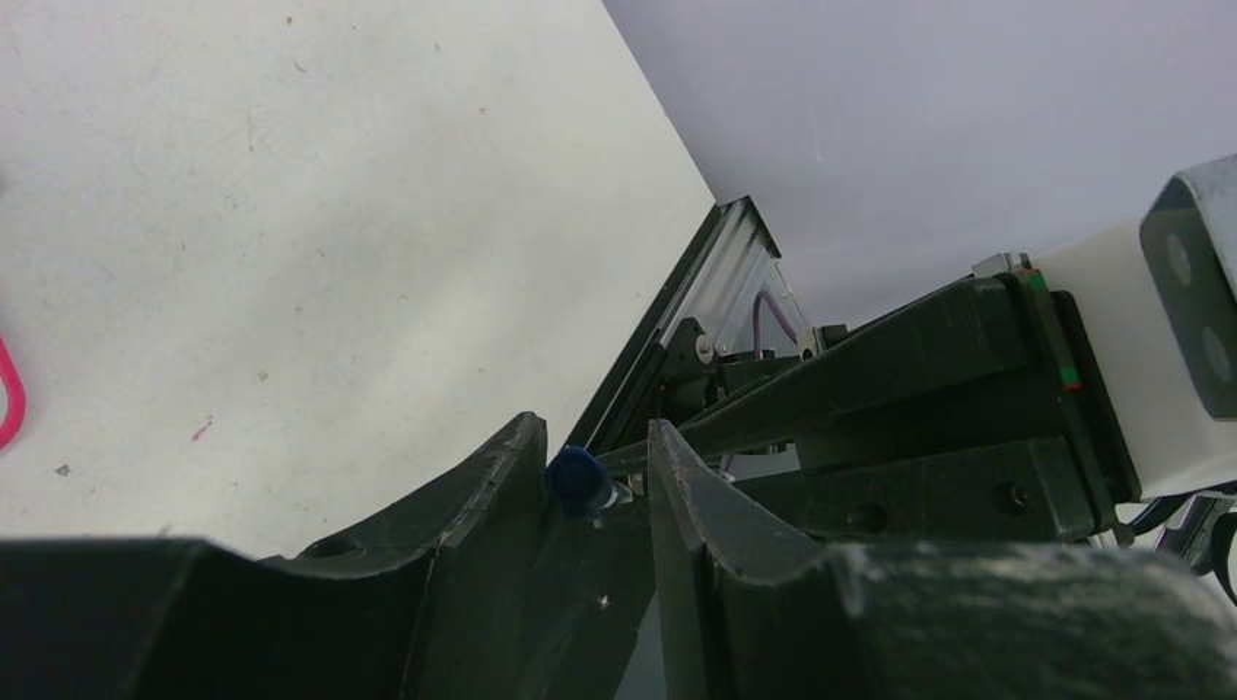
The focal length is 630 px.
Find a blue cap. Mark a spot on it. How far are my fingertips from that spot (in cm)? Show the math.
Where the fingertips would meet: at (593, 429), depth ≈ 14.9 cm
Blue cap: at (575, 476), depth ≈ 13.4 cm
Ahead = object depth - fingertip depth = 13.4 - 14.9 = -1.5 cm
Right of the fingertips ≈ -0.3 cm
Down from the fingertips ≈ 0.8 cm
Total distance = √(ahead² + right² + down²) = √((-1.5)² + (-0.3)² + 0.8²) = 1.7 cm
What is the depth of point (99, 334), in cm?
29.8
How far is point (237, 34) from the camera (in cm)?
36.0
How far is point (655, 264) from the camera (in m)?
0.620
